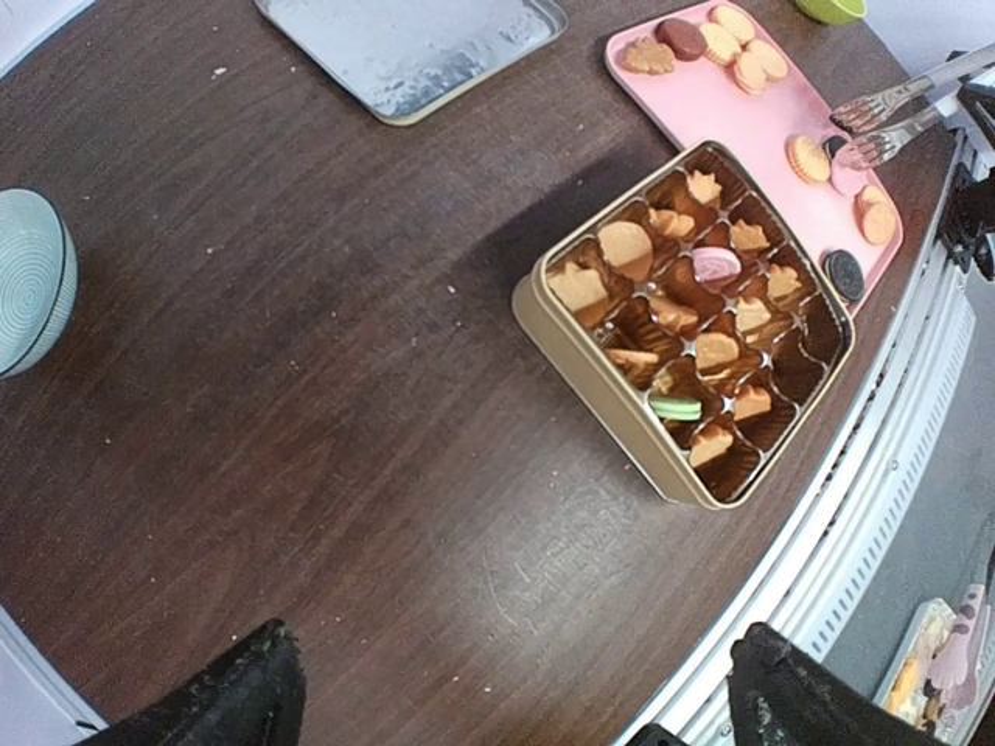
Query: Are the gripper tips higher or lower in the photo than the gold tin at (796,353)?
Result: lower
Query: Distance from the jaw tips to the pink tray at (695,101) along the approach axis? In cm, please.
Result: 37.8 cm
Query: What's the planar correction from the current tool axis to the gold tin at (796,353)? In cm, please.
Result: 19.2 cm to the right, 2.4 cm down
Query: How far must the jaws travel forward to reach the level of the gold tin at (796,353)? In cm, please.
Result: 24.2 cm
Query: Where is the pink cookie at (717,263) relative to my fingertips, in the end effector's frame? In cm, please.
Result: 12.6 cm to the right, 3.3 cm up, 25.0 cm forward
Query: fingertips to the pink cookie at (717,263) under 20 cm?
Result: no
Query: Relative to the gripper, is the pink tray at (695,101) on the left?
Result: no
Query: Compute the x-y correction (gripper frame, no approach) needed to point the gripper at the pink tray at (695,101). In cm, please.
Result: 14.9 cm to the right, 15.1 cm up
